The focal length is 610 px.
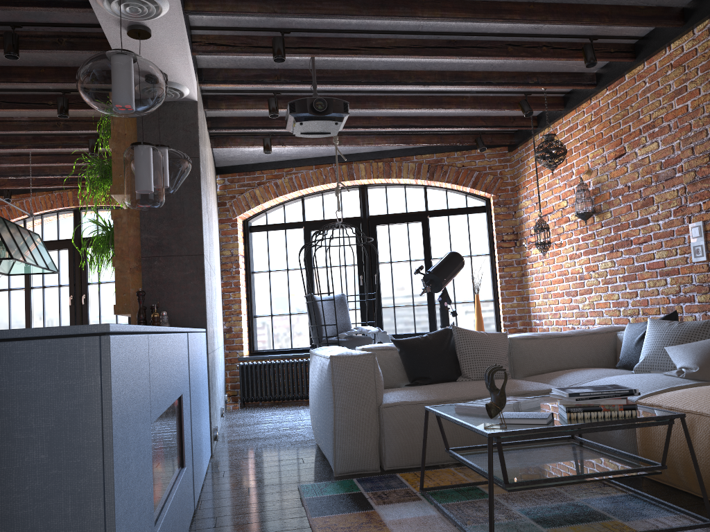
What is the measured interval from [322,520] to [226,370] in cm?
462

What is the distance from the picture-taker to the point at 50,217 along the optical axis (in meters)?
7.70

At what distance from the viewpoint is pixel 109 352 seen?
3.98ft

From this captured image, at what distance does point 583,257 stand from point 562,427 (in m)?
3.58

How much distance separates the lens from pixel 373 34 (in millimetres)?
4117

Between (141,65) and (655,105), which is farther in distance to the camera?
(655,105)

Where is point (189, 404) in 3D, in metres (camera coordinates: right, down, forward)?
(-0.75, 0.62, 2.80)

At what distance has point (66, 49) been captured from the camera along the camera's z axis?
12.5ft

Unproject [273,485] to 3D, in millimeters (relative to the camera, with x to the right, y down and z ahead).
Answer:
(-423, 1122, 3192)

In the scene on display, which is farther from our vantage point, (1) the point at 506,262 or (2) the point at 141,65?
(1) the point at 506,262

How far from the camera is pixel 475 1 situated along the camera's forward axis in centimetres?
374

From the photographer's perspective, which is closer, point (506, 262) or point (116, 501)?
point (116, 501)

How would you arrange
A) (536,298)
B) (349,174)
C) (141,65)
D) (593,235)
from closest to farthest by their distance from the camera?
(141,65) → (593,235) → (536,298) → (349,174)

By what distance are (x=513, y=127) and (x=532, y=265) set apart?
143cm

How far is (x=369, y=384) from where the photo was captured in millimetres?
3359

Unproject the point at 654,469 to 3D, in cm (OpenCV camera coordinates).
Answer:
(109, 73, 224)

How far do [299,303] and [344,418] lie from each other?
136 feet

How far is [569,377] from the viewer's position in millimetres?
3802

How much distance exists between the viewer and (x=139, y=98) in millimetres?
2512

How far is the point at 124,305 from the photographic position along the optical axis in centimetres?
419

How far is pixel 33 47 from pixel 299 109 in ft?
5.42

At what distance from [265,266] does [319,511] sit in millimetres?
42516

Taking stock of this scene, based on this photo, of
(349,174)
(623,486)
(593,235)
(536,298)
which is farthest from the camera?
(349,174)
